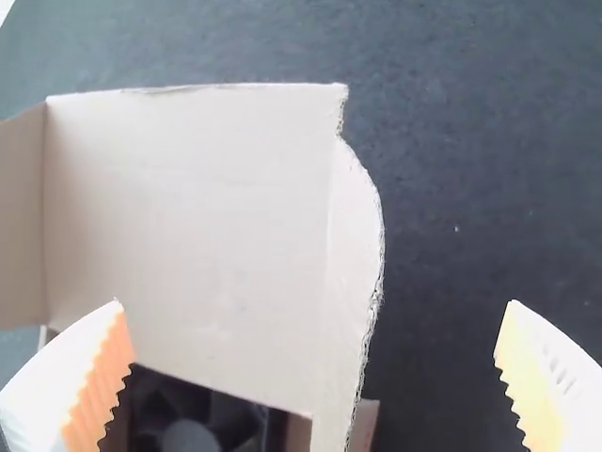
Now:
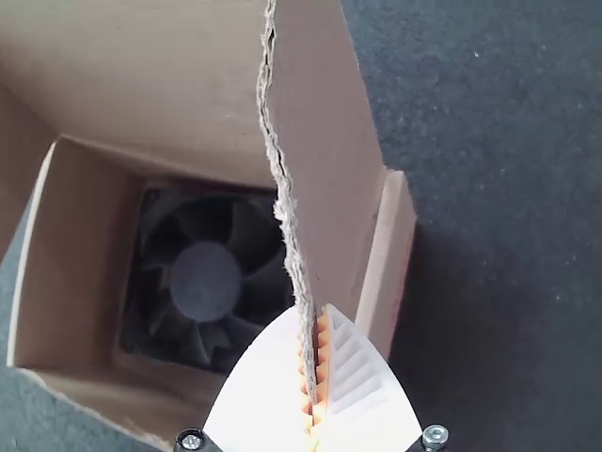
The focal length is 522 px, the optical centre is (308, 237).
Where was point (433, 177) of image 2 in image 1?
[400, 363]
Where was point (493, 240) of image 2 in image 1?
[453, 422]
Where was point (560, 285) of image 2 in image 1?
out of view
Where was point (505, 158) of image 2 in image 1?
[473, 343]
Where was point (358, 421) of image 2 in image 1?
out of view
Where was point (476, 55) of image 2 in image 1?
[455, 228]
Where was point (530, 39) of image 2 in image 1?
[515, 203]
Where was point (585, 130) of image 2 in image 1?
[561, 307]
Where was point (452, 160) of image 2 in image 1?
[421, 346]
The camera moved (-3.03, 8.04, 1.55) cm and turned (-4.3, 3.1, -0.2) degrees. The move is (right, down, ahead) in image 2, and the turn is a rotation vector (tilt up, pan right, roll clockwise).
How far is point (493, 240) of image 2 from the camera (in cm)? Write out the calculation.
In image 1: (453, 422)
Lens distortion: too large to triangulate
Estimated depth ≈ 25.3 cm
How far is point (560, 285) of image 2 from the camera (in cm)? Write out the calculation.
In image 1: out of view, so can't triangulate
Estimated depth ≈ 23.9 cm
